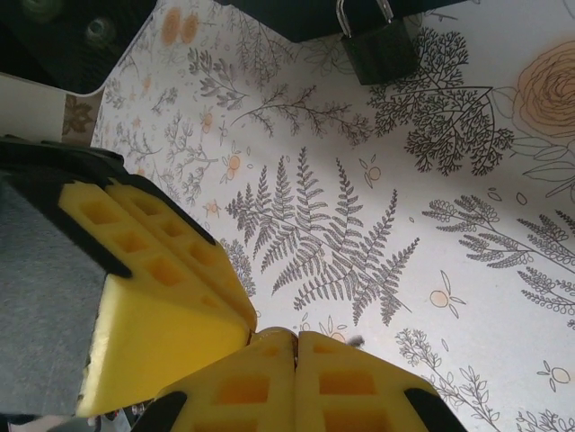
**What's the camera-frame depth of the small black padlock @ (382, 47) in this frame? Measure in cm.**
about 17.2 centimetres

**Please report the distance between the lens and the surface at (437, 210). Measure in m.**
about 0.172 metres

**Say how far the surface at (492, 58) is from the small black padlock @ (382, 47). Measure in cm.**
about 5.0 centimetres

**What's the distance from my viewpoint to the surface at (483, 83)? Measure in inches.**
about 6.3 inches

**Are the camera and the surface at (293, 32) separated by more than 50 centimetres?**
no

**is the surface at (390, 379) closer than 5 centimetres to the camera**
no

